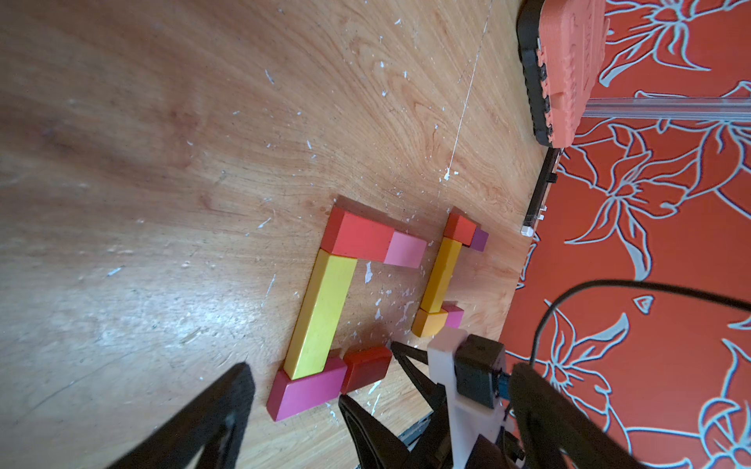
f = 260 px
Measured left/right from the fingertips, the red block at pixel (459, 228) sits 0.10 metres right.
Measured from the fingertips, the magenta block at pixel (305, 391) is 0.14 metres away.
Measured against the claw, the pink block at pixel (406, 252) lies right.
The approach depth from the fingertips to the pink block at pixel (406, 252) is about 0.15 metres.
Right now, the long yellow bar at pixel (322, 312) is 0.11 metres from the gripper tips.
The yellow-orange bar at pixel (440, 276) is located 0.24 metres from the end effector's fingertips.
Aligning the TCP with the orange block at pixel (428, 323) requires a shift to the right.
